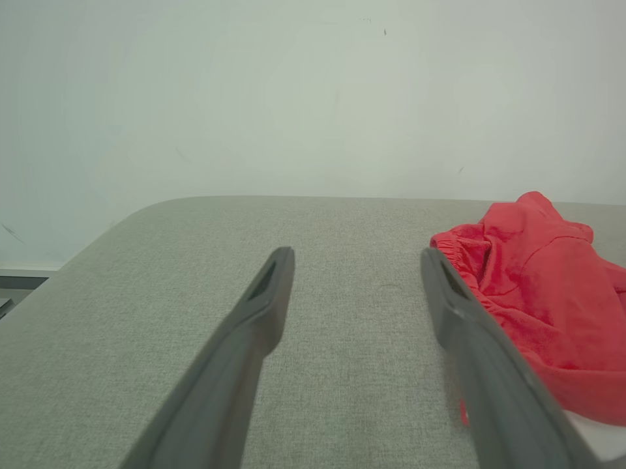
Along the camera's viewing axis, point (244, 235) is 39.4 cm out.
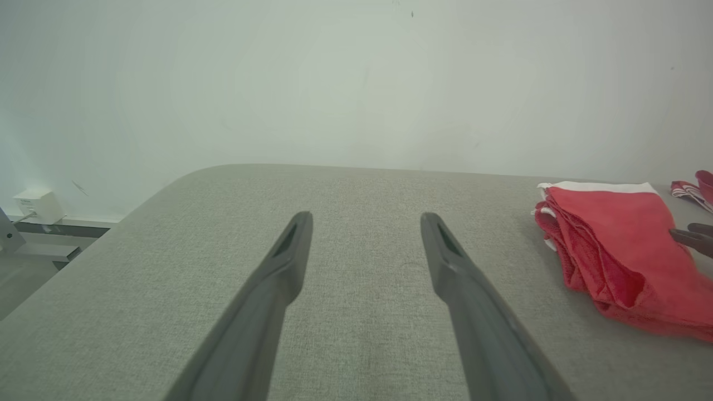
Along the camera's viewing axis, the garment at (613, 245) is 21.7 cm out.
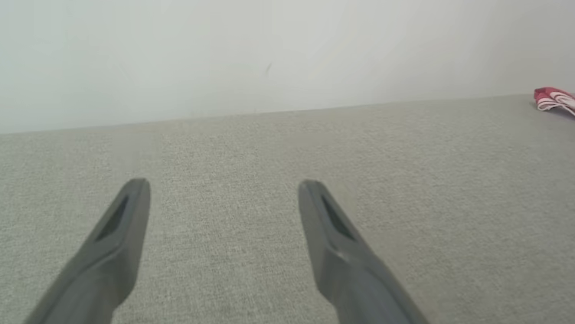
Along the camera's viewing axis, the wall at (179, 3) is 48.9 cm out.
